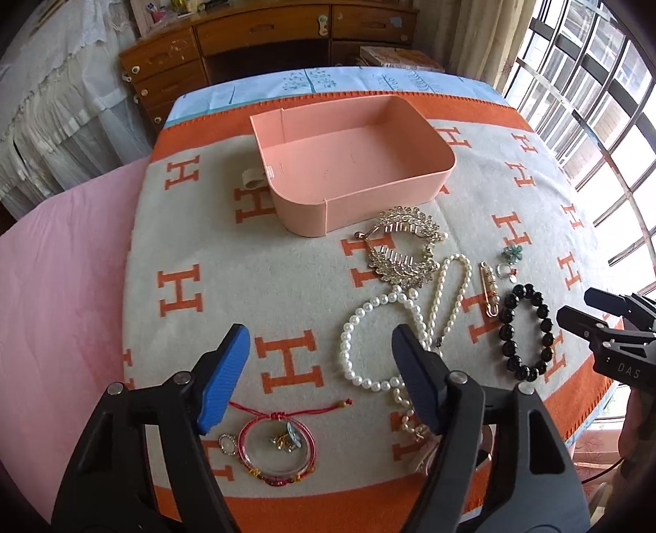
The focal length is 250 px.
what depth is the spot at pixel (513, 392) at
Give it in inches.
It's about 2 inches away.
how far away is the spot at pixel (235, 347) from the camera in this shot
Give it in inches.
Maybe 4 inches.
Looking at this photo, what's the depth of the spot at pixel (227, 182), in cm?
I'd say 24 centimeters.
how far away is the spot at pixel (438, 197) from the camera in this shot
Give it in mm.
Somewhere near 235 millimeters.
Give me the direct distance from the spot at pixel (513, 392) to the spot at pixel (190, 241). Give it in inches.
Approximately 10 inches.
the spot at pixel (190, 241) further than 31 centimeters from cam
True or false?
False.
